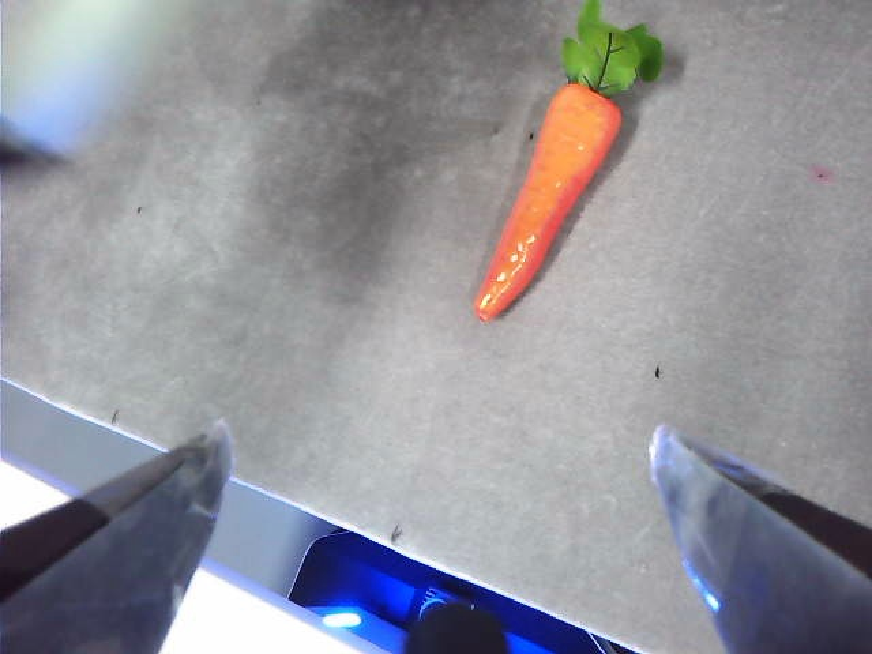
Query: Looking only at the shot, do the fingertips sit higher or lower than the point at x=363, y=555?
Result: Higher.
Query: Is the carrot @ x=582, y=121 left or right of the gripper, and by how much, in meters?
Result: Right 0.074 meters.
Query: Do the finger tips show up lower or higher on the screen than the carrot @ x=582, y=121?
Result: Lower.
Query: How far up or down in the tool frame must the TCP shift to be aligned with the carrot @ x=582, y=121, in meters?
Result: Up 0.054 meters.
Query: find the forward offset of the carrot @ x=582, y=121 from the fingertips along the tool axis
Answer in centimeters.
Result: ~23.6 centimeters.
